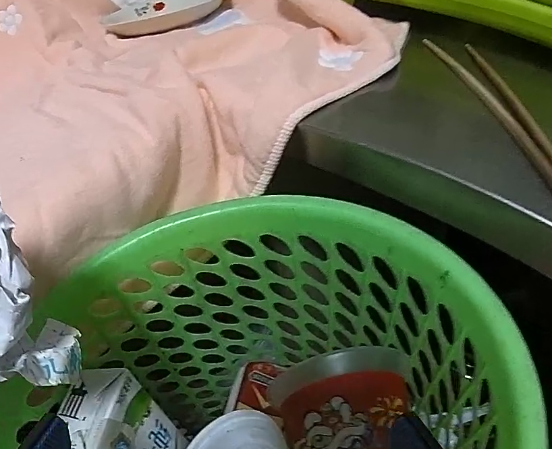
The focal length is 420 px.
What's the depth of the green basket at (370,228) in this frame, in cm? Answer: Around 22 centimetres
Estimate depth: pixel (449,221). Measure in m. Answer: Around 0.21 metres
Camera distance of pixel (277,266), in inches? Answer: Around 10 inches
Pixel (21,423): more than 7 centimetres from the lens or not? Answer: Yes
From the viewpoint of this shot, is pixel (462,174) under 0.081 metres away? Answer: No
